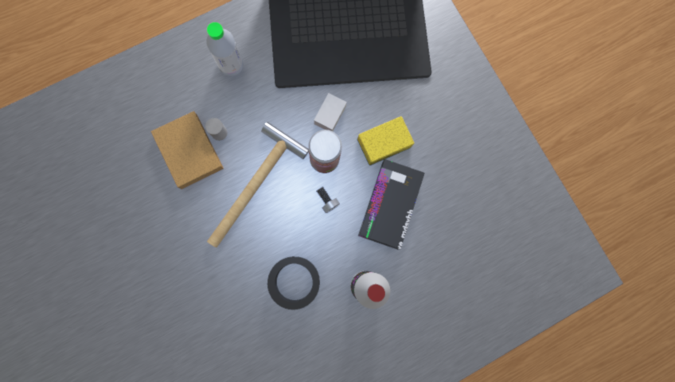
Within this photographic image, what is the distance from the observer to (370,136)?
0.980 m

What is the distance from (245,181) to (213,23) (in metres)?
0.326

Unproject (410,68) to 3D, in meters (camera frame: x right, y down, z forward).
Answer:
(0.165, -0.277, 1.034)

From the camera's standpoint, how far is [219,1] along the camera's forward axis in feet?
6.769

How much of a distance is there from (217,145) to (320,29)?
351 millimetres

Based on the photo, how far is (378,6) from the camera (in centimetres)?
105.3

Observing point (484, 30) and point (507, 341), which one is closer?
point (507, 341)

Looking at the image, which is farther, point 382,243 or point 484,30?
point 484,30

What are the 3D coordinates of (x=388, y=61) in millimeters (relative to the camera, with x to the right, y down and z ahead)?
(116, -293, 1034)

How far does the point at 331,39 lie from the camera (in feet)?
3.398

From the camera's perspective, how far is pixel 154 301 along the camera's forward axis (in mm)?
950

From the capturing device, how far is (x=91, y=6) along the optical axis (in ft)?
6.680

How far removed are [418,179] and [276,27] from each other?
47.0 cm

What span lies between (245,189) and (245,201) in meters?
0.025

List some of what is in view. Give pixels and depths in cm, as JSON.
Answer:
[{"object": "bolt", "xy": [327, 200], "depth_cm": 97.0}, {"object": "bottle", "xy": [370, 289], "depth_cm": 78.3}, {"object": "can", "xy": [325, 151], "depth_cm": 88.6}, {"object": "box", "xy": [391, 204], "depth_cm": 95.8}]

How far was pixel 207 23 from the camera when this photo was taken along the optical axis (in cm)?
104.4

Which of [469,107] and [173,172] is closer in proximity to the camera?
[173,172]

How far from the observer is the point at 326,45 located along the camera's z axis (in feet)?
3.393
